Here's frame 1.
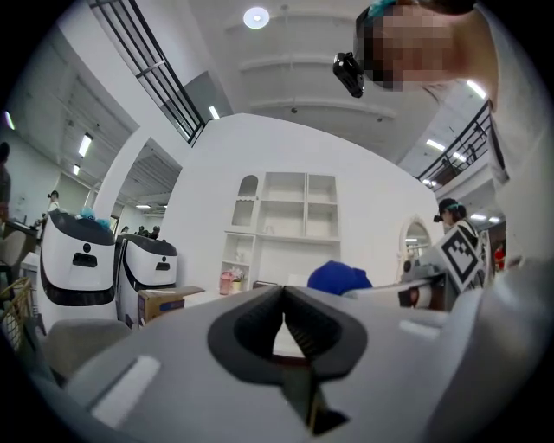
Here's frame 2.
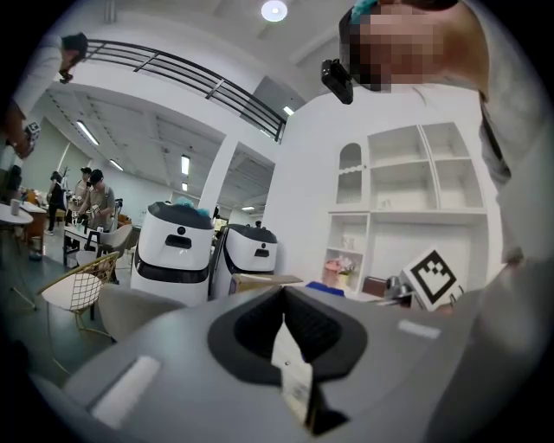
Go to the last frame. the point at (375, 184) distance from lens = 3 ft
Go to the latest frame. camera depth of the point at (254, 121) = 7 ft
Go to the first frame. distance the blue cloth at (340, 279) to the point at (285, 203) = 4 ft
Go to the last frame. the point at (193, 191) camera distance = 15 ft
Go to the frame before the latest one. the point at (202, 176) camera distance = 6 ft
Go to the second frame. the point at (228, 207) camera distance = 19 ft
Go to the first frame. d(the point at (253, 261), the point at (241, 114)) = 9 ft
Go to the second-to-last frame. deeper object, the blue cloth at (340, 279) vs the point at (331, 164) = the point at (331, 164)
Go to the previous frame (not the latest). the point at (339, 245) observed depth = 3 ft
